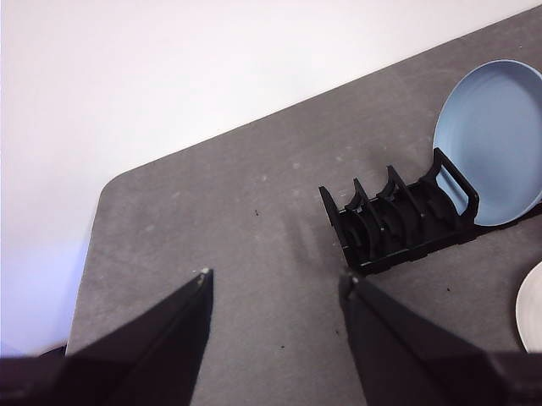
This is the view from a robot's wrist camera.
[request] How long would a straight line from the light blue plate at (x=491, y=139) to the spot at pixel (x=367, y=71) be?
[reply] The Euclidean distance from the light blue plate at (x=491, y=139) to the spot at pixel (x=367, y=71) measures 0.407 m.
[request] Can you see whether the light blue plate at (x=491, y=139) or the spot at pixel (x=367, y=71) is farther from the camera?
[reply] Of the light blue plate at (x=491, y=139) and the spot at pixel (x=367, y=71), the one farther from the camera is the spot at pixel (x=367, y=71).
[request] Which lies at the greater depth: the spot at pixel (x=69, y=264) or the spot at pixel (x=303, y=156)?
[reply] Depth comparison of the spot at pixel (x=69, y=264) and the spot at pixel (x=303, y=156): the farther is the spot at pixel (x=69, y=264).
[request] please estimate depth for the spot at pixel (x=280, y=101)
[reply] The estimated depth of the spot at pixel (x=280, y=101) from the camera is 0.846 m.
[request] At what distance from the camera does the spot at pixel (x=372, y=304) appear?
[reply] Measured from the camera, the spot at pixel (x=372, y=304) is 0.101 m away.
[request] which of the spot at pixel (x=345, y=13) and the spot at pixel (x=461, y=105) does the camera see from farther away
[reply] Comparing the spot at pixel (x=461, y=105) and the spot at pixel (x=345, y=13), the more distant object is the spot at pixel (x=345, y=13).
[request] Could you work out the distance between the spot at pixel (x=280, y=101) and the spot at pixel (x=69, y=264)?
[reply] Between the spot at pixel (x=280, y=101) and the spot at pixel (x=69, y=264), the distance is 0.716 m.
